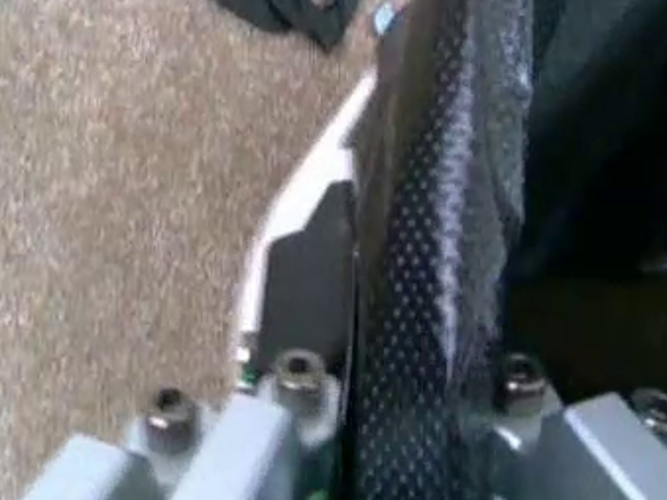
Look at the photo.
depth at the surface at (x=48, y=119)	314 mm
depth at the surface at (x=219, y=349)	333 mm
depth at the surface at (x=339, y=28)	391 mm
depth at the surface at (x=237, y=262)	345 mm
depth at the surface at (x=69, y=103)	320 mm
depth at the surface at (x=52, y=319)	301 mm
